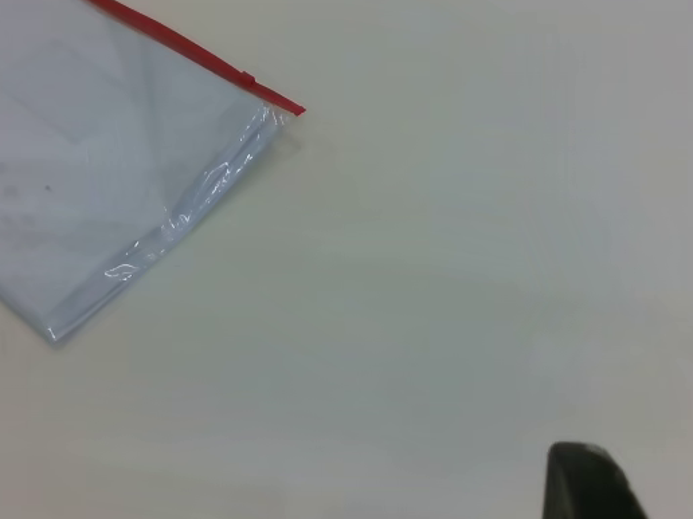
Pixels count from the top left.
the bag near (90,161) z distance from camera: 570 mm.
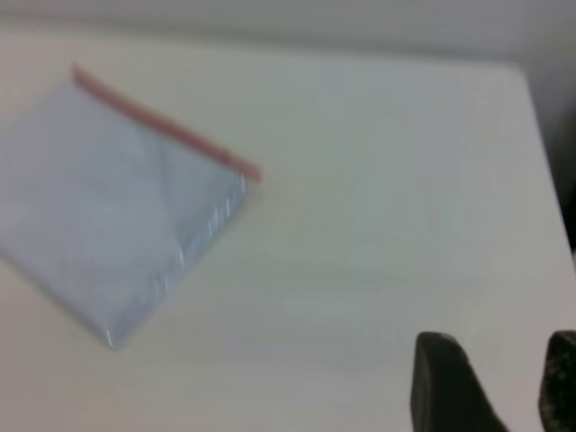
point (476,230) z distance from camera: 584 mm.
